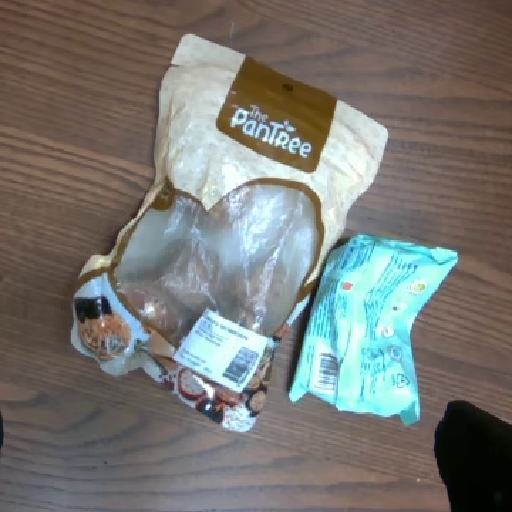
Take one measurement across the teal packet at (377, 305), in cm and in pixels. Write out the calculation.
Actual size ≈ 11.2 cm
Opposite edges: (352, 411), (394, 240)
Apparent size = √((394 - 352)² + (411 - 240)²) = 176 px
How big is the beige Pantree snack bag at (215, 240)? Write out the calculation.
Actual size ≈ 21.0 cm
Opposite edges: (152, 375), (291, 79)
Apparent size = √((291 - 152)² + (375 - 79)²) = 327 px
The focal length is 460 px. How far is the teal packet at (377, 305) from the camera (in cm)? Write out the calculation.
Depth = focal length · actual size / apparent size = 460 · 11.2 / 176 = 29.3 cm
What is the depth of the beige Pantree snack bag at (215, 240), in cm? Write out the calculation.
Depth = focal length · actual size / apparent size = 460 · 21.0 / 327 = 29.5 cm
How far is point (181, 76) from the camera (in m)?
0.293
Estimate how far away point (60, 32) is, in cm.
30.5
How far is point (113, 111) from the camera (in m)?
0.307
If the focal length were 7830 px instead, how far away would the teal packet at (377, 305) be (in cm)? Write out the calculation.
Depth = focal length · actual size / apparent size = 7830 · 11.2 / 176 = 498.3 cm
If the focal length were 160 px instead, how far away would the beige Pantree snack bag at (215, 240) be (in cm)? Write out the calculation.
Depth = focal length · actual size / apparent size = 160 · 21.0 / 327 = 10.3 cm
